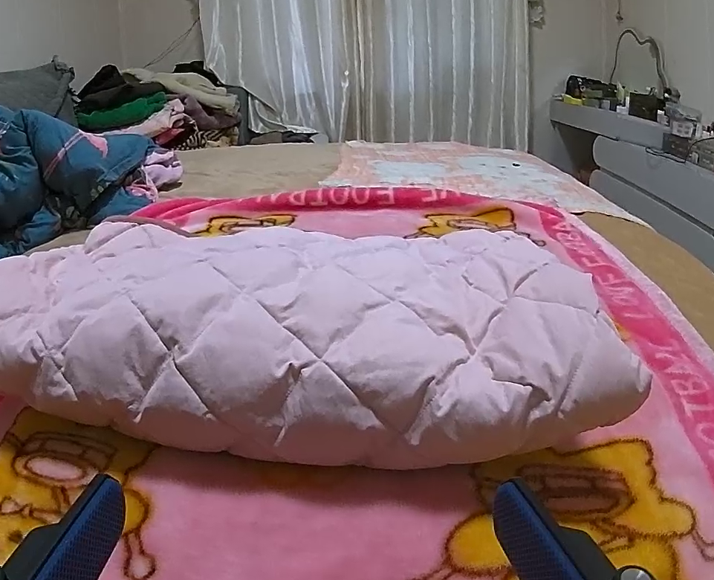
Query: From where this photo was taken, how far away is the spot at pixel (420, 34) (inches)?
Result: 101.0 inches
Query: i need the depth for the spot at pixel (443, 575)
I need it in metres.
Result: 0.217 metres
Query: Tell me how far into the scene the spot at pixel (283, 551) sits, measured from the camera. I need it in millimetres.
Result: 232 millimetres
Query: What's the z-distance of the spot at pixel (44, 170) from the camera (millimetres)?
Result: 842 millimetres
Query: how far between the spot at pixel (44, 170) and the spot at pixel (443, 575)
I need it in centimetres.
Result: 107.8 centimetres
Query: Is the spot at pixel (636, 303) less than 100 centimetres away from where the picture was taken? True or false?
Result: true
